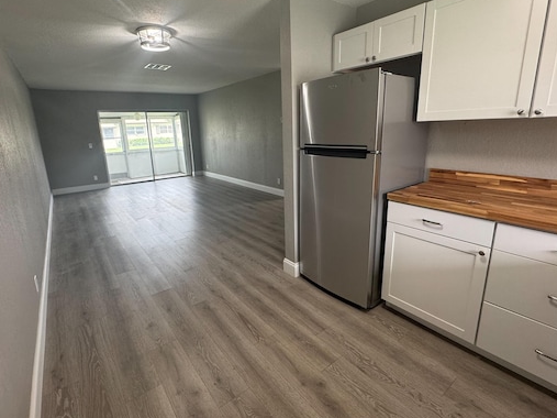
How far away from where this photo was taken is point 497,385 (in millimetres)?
1602

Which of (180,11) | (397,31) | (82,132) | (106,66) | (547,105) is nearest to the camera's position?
(547,105)

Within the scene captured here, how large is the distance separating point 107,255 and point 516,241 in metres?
3.58

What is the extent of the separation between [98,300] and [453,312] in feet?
8.62

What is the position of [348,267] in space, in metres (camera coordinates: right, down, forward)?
(0.52, 0.44, 2.18)

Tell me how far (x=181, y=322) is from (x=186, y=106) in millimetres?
7093

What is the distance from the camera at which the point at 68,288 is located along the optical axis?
97.1 inches

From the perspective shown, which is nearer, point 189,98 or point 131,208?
point 131,208

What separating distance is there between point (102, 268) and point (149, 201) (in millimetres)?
2850

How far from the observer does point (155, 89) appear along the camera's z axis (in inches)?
257

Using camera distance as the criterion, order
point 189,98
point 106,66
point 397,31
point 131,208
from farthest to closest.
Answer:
1. point 189,98
2. point 131,208
3. point 106,66
4. point 397,31

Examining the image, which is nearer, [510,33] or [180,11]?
[510,33]

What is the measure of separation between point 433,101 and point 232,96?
539cm

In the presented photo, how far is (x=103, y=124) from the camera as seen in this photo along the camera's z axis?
7.11 m

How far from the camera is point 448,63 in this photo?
176cm

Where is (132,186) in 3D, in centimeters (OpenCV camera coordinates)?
(-383, -61, 699)

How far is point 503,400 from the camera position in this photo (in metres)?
1.52

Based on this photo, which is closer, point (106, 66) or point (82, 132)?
point (106, 66)

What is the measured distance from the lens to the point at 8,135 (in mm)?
2127

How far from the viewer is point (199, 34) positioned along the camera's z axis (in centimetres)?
292

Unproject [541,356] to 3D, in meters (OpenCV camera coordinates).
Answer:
(1.30, 0.73, 1.51)

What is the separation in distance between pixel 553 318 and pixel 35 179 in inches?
191

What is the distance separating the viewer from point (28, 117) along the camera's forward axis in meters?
4.02
